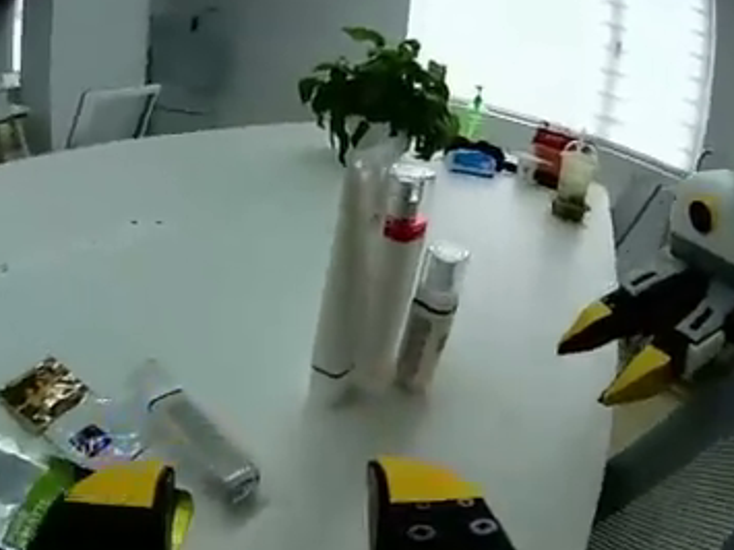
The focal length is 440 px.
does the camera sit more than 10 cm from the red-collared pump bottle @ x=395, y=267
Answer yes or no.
Yes
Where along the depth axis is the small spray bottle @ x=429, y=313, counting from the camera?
30.8 cm
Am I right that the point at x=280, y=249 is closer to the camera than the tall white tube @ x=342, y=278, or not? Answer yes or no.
No
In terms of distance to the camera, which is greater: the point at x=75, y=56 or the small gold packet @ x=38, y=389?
The point at x=75, y=56
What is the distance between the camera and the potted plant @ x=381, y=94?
90.8 cm
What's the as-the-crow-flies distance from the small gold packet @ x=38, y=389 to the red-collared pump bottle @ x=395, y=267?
28.6 cm
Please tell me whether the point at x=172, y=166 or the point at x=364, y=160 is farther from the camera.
The point at x=172, y=166
